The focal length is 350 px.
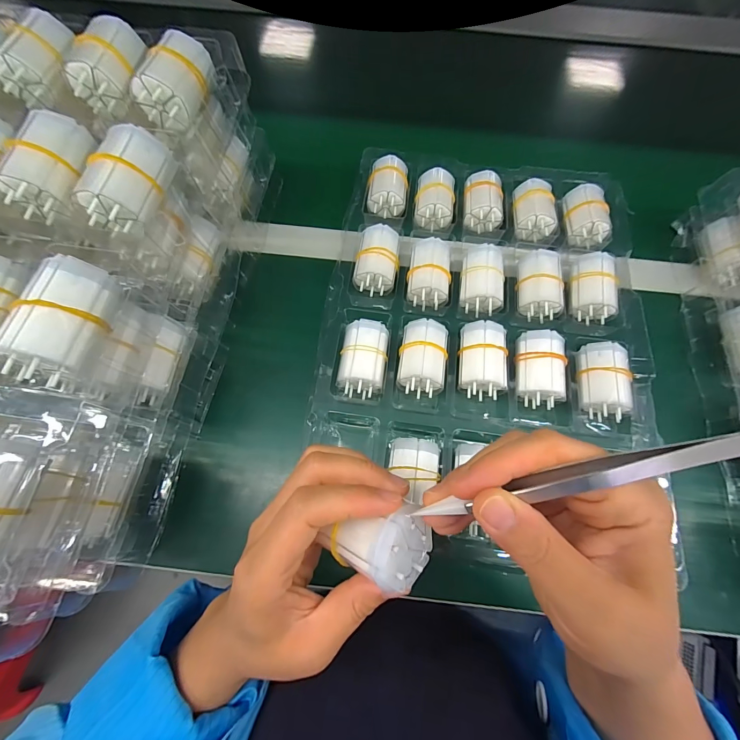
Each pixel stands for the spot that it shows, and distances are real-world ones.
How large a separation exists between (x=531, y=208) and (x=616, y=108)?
122.1 cm

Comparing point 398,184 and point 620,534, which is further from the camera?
point 398,184

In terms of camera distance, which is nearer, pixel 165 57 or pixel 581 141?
pixel 165 57

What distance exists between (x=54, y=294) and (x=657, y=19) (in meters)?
1.481

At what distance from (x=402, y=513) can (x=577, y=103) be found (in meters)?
1.633

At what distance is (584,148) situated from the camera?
1.250m

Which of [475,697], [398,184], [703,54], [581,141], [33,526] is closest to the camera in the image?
[33,526]

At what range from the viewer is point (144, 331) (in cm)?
23.7

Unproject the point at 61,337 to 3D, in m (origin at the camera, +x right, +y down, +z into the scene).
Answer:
(-0.152, -0.016, 0.173)

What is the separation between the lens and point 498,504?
133 mm

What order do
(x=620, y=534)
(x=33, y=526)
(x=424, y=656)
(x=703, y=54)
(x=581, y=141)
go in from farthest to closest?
(x=581, y=141)
(x=703, y=54)
(x=424, y=656)
(x=33, y=526)
(x=620, y=534)

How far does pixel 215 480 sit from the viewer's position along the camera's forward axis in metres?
0.313

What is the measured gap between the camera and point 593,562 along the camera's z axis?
135 mm

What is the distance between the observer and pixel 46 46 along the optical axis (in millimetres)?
251

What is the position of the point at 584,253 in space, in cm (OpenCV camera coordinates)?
(20.7, -11.2, 34.0)

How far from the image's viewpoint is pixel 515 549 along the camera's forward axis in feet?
0.433

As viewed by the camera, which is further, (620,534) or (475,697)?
(475,697)

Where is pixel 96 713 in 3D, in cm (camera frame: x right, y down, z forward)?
(-14.1, 17.7, 18.1)

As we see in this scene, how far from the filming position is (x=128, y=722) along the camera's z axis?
17.3 cm

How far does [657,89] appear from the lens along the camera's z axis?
100.9cm

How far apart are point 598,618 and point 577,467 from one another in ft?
0.164

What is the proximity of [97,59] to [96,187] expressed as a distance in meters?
0.119

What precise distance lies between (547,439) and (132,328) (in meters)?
0.246
